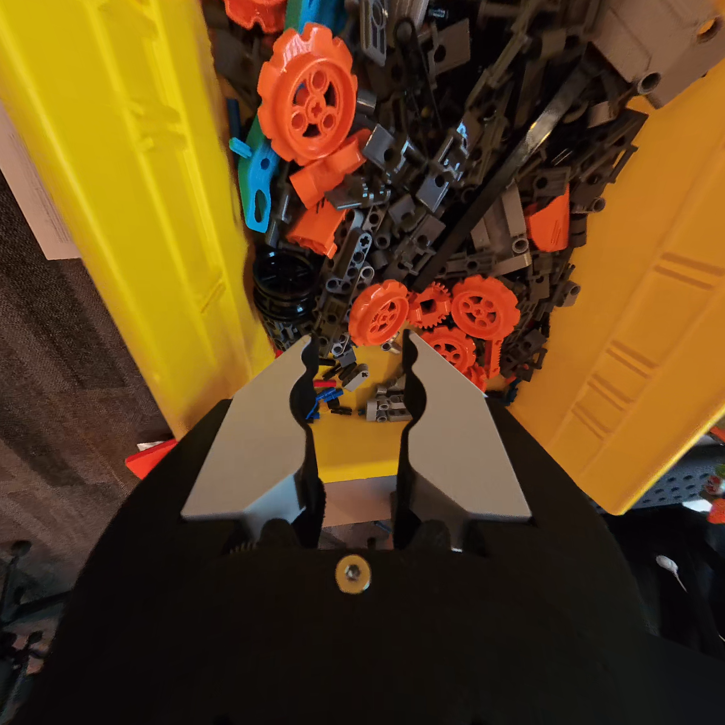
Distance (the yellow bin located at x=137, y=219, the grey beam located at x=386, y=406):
17.8cm
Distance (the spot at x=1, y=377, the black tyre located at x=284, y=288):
136.1cm
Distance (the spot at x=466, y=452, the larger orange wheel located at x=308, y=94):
12.8cm
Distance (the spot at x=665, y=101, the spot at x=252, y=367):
20.6cm
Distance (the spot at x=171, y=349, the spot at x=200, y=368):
1.8cm
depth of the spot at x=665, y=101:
12.0cm
